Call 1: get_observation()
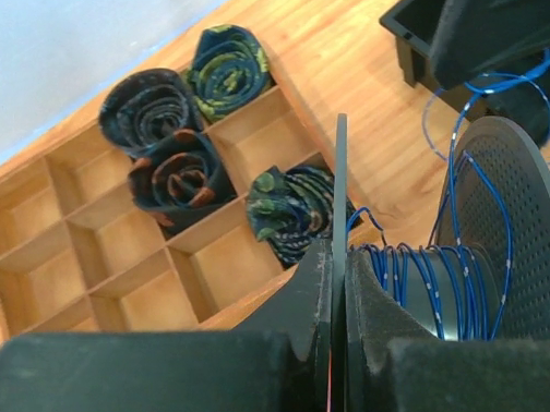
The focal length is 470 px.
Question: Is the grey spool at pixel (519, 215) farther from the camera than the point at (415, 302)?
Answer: No.

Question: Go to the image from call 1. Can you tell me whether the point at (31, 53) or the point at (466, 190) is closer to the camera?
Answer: The point at (466, 190).

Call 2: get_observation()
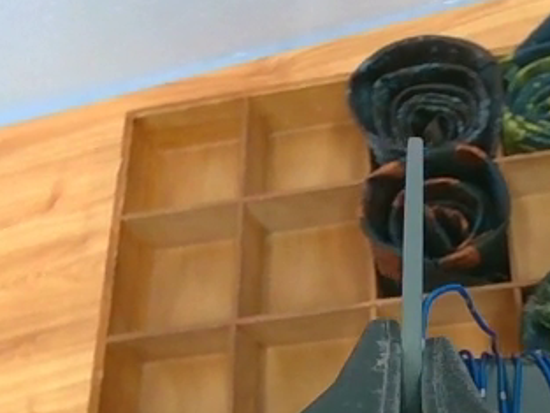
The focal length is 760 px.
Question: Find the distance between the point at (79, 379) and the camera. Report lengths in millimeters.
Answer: Roughly 534 millimeters.

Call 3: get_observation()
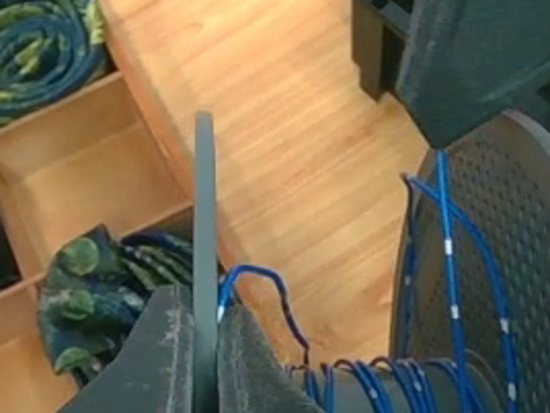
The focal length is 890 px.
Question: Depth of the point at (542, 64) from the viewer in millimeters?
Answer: Roughly 169 millimeters.

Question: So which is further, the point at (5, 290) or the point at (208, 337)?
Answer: The point at (5, 290).

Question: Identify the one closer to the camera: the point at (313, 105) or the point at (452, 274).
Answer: The point at (452, 274).

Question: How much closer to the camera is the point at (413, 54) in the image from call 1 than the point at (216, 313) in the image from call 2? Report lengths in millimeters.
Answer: 100 millimeters.

